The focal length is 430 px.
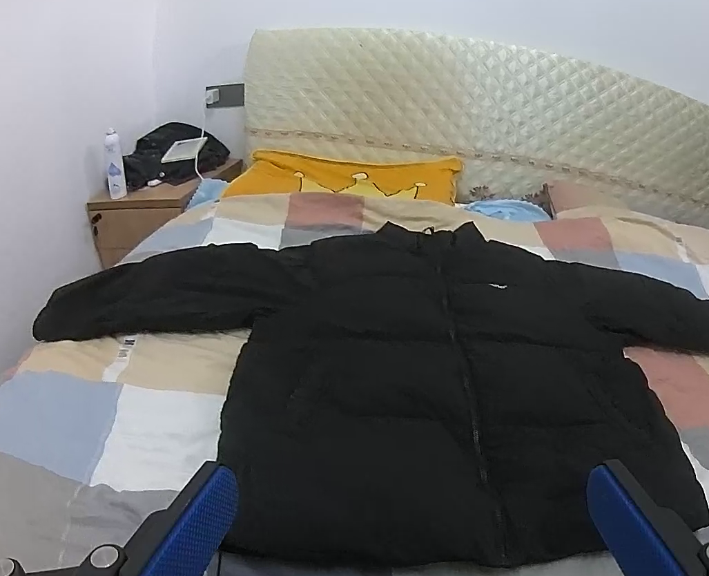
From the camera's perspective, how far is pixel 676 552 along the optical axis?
52 millimetres

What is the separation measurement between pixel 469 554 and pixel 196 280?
1.836 ft

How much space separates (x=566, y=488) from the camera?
13.54 inches

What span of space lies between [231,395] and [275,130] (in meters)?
1.057

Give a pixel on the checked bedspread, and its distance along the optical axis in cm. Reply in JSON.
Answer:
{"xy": [75, 411], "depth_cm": 47.4}

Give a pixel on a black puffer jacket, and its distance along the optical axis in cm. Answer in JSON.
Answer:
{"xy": [420, 384], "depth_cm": 48.4}

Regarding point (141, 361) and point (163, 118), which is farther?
point (163, 118)

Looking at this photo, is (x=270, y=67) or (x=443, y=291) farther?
(x=270, y=67)

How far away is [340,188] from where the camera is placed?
107.2 centimetres

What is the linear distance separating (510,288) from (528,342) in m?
0.145

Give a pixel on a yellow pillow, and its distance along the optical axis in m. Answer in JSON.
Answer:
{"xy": [344, 177], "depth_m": 1.133}

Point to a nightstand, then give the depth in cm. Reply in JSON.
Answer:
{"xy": [137, 211], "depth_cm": 118.2}

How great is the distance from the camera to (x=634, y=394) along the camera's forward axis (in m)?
0.464

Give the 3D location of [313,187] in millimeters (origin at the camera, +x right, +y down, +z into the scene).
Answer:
(-108, -259, 1070)

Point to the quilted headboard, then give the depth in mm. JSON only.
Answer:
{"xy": [489, 121], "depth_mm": 1162}

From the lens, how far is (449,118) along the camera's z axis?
3.882ft

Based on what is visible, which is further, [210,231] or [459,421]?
[210,231]

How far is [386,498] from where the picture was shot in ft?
1.119

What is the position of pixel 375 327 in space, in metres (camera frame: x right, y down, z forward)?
(0.029, 0.055, 0.588)

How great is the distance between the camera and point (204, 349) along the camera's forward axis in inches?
23.25

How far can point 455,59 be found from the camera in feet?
3.612

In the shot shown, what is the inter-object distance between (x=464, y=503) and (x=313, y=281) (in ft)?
1.465
